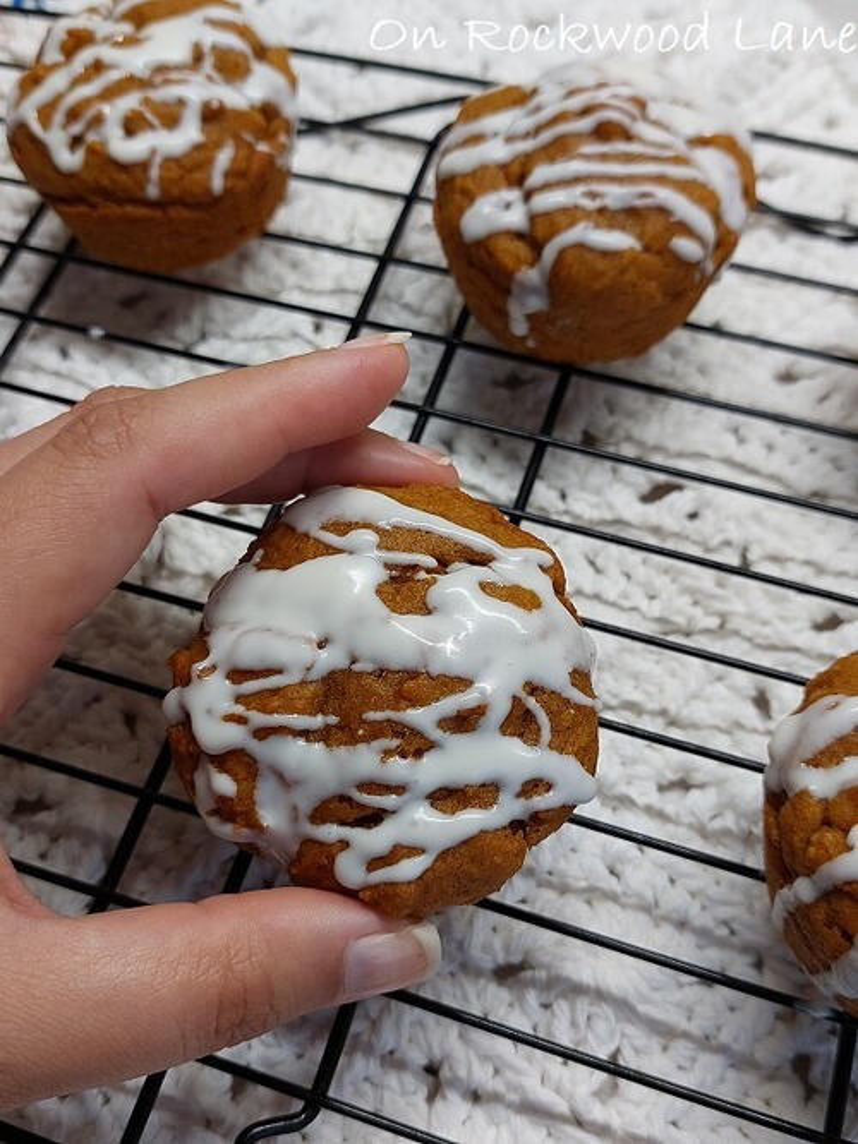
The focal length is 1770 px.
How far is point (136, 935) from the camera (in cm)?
24.5
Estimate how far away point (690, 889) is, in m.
0.308
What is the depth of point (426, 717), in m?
0.259
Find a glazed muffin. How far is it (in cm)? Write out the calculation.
Pixel: (388, 698)
Endpoints: (189, 788), (574, 613)
Span in the image = sqrt((574 - 189)^2 + (788 - 613)^2) = 423 px
Real span ≈ 6.3 cm
Distance from the camera = focal length * real span / span in the image = 1770 * 6.3 / 423 = 26.4 cm
